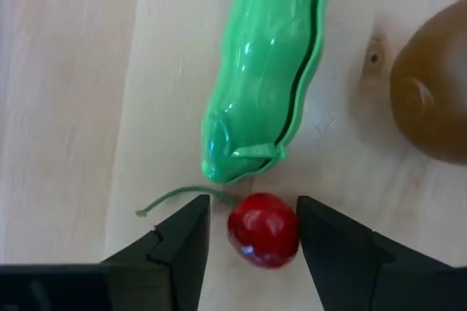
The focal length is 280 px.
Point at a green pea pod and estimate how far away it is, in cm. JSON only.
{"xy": [265, 86], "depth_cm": 8.3}
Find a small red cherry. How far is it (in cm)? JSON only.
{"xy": [263, 229], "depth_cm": 9.6}
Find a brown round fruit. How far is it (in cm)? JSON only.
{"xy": [456, 82], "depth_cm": 7.1}
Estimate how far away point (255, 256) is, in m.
0.10
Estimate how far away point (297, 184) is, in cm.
11.2
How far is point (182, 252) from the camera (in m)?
0.07
